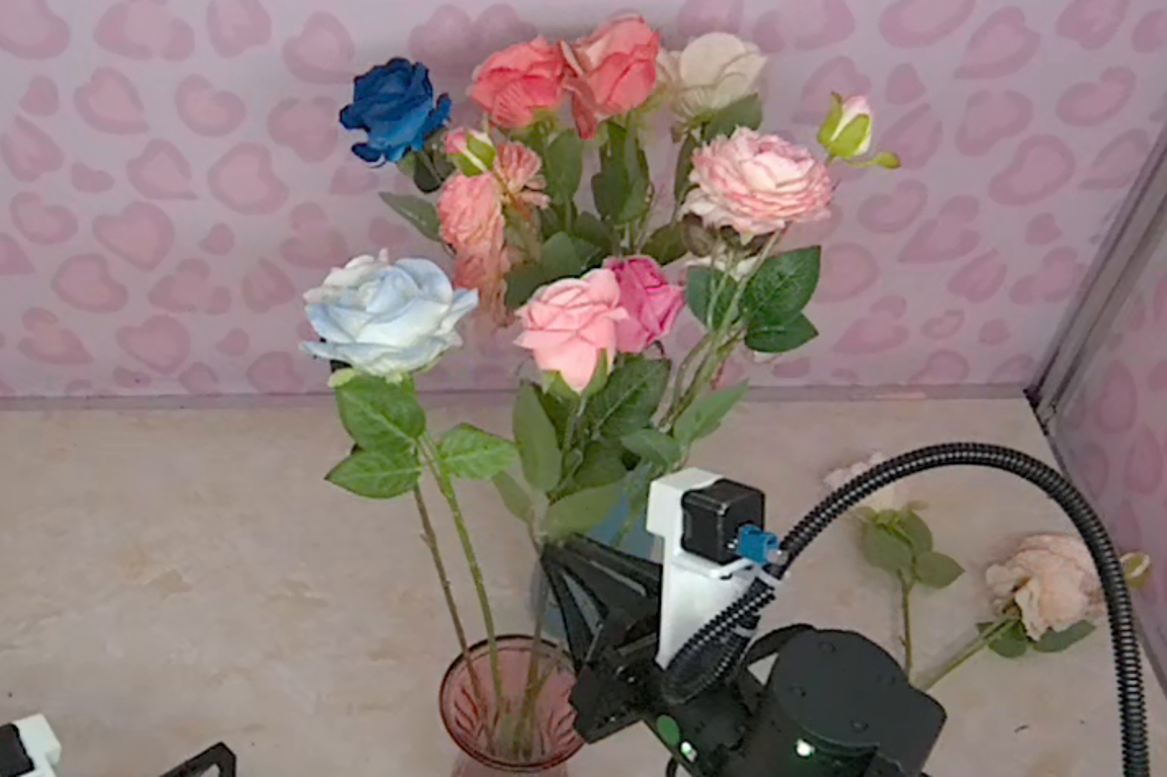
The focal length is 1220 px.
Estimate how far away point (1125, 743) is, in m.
0.534
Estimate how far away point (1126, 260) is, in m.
1.109
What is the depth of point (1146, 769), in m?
0.527
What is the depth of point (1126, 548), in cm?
116.1
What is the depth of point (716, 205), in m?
0.635
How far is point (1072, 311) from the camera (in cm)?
118.5
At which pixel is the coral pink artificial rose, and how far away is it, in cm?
(516, 82), 81.4 cm
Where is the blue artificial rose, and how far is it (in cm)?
(398, 112), 79.3 cm
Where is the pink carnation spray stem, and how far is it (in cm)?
(478, 206), 76.3 cm
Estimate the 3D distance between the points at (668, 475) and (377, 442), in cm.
16.8
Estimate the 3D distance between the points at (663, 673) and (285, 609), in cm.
53.3
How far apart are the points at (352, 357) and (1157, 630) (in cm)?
86.8
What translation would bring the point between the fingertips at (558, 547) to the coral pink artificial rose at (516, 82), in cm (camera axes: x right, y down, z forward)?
-1.1, -30.4, 13.4
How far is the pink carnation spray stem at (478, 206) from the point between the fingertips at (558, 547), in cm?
22.8
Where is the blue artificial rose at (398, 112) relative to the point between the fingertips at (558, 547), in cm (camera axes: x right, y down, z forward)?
-9.0, -27.8, 11.3
